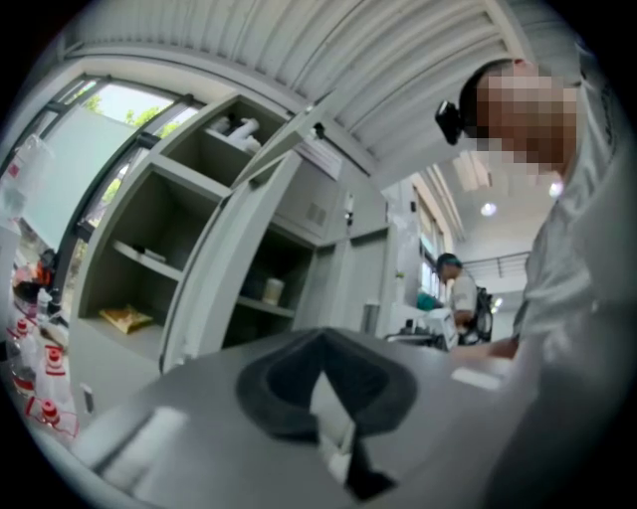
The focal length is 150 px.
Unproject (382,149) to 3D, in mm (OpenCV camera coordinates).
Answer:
(704, -1192, 1409)

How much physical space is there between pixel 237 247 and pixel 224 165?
1.989ft

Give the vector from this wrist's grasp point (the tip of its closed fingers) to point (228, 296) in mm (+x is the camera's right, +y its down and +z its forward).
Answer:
(-86, -18, 4)

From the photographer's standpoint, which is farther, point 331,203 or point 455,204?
point 455,204

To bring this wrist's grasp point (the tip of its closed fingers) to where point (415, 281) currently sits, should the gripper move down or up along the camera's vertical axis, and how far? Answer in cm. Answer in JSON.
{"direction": "down", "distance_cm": 13.3}

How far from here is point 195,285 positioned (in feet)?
0.575

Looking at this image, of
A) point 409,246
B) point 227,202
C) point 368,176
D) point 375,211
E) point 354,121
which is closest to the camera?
point 227,202

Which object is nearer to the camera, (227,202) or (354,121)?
(227,202)

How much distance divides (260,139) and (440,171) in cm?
470.6

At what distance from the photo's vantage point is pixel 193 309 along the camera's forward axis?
6.61 inches

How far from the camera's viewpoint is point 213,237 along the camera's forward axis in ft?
0.690

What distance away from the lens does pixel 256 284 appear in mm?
575

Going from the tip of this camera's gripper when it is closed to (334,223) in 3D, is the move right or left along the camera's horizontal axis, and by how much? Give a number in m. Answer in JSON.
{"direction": "right", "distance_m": 0.044}

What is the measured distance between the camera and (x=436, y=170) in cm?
308.2

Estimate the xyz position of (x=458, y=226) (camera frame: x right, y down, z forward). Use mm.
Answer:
(5349, -1131, 4535)

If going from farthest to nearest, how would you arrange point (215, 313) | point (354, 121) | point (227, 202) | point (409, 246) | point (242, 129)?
1. point (354, 121)
2. point (409, 246)
3. point (242, 129)
4. point (227, 202)
5. point (215, 313)

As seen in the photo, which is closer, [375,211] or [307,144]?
[307,144]

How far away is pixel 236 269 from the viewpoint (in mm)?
121

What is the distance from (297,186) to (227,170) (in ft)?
1.141

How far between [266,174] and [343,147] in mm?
1539

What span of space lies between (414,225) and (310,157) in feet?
3.191

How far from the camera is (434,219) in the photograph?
4471mm

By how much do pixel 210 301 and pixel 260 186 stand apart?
19.6 centimetres

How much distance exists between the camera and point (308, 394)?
2.90 inches

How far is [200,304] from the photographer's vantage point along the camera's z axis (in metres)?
0.160

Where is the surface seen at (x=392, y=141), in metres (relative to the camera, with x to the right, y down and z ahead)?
(0.774, -1.217, 1.282)

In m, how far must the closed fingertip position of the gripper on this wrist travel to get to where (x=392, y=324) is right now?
0.589
